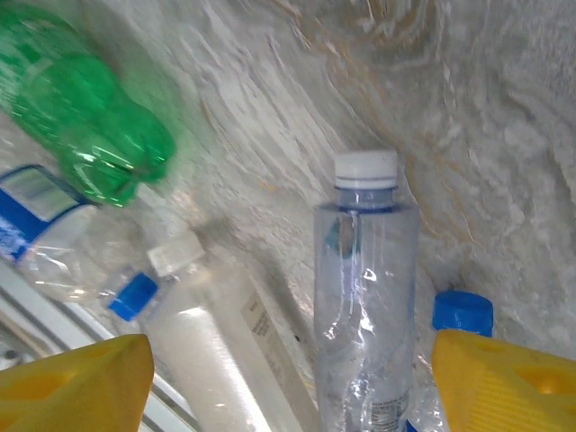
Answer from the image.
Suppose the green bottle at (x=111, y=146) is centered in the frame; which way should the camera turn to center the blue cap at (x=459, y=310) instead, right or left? right
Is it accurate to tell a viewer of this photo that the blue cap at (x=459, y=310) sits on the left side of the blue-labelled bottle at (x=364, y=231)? no
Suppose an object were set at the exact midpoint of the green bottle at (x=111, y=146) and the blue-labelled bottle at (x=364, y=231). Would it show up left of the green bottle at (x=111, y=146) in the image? no
